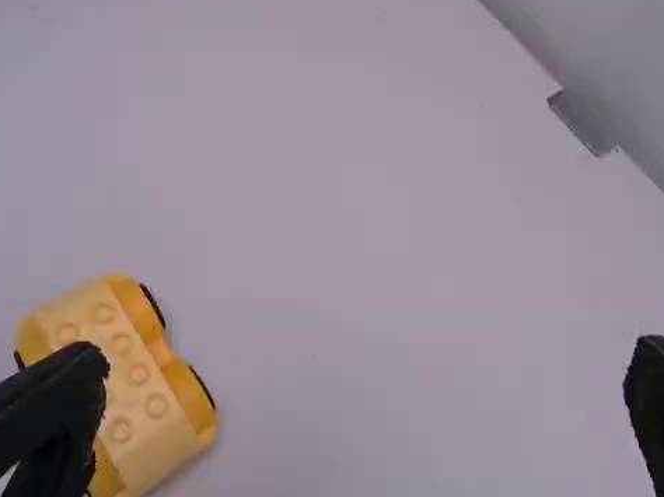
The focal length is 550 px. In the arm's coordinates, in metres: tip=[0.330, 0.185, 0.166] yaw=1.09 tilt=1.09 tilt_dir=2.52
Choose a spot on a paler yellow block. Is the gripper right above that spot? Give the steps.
Paler yellow block: at (160, 416)
Where the gripper would land: (255, 488)
Error right in the picture ≈ -0.046 m
Error up in the picture ≈ 0.022 m
Picture right, in the arm's axes = (cos(yaw), sin(yaw)) = (cos(1.09), sin(1.09)) = (0.462, 0.887)
Picture up, in the arm's axes = (-sin(yaw), cos(yaw)) = (-0.887, 0.462)
Move = error right × picture right + error up × picture up = -0.046 × (0.462, 0.887) + 0.022 × (-0.887, 0.462) = (-0.041, -0.031) m
New position = tip + move = (0.330, 0.185) + (-0.041, -0.031) = (0.289, 0.154) m
Length of the move = √((-0.041)² + (-0.031)²) = 0.051 m
Lined up (within 0.02 m)? 0.051 ≥ 0.02, so no
